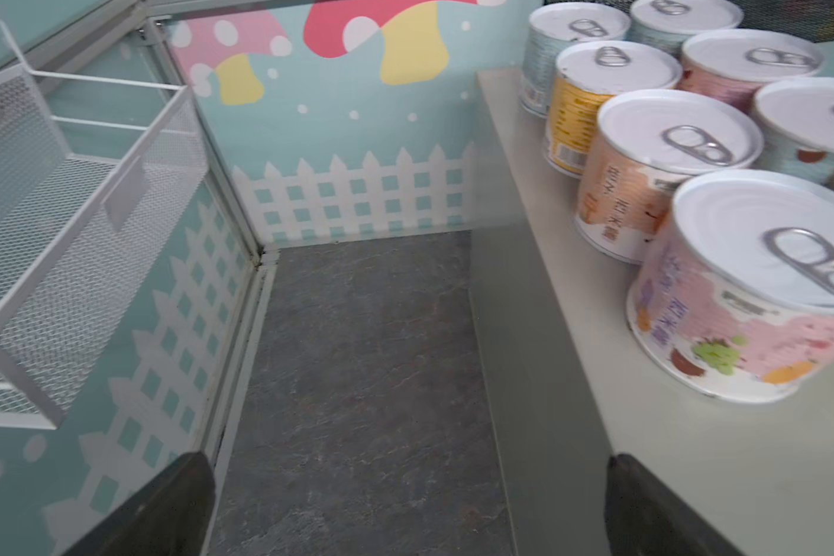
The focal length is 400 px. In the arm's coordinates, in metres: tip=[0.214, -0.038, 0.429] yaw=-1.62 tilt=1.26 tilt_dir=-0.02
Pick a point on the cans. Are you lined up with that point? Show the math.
Cans: pixel (769, 284)
Spot straight below the gripper: below the picture
Gap right in the picture ≈ 0.130 m
Gap up in the picture ≈ 0.059 m
Picture right, in the arm's axes = (cos(yaw), sin(yaw)) = (cos(-1.62), sin(-1.62)) = (-0.049, -0.999)
Picture up, in the arm's axes = (-sin(yaw), cos(yaw)) = (0.999, -0.049)
Move = gap right * picture right + gap up * picture up = 0.130 * (-0.049, -0.999) + 0.059 * (0.999, -0.049) = (0.053, -0.133) m
New position = tip + move = (0.214, -0.038) + (0.053, -0.133) = (0.267, -0.171) m
Distance to move = sqrt(0.053^2 + (-0.133)^2) = 0.143 m
Lined up (within 0.02 m)? 0.143 >= 0.02, so no
